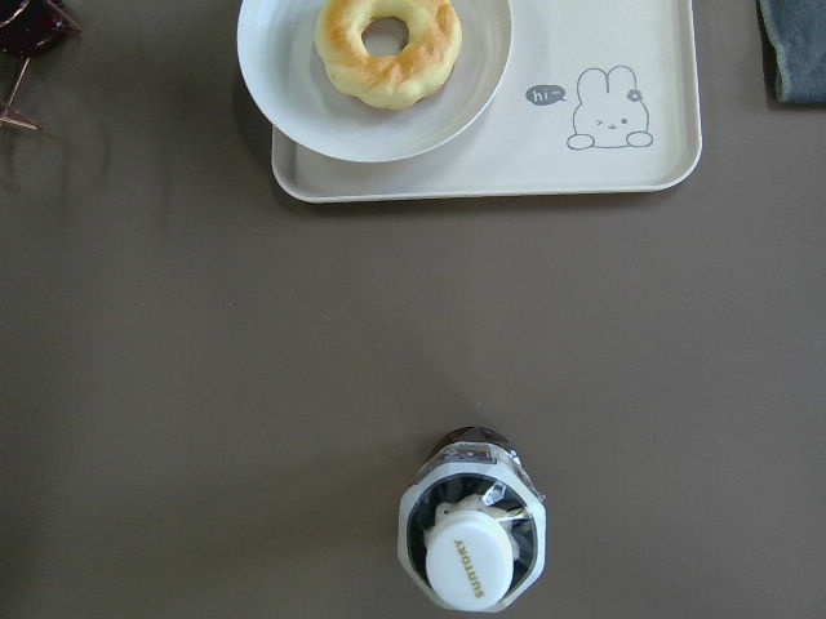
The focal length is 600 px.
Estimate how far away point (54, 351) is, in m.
0.46
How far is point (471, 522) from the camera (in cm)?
20.9
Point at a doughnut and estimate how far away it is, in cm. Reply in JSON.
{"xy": [391, 83], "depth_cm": 42.1}
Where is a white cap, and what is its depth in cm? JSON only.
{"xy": [469, 564], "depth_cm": 20.7}
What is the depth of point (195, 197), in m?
0.47
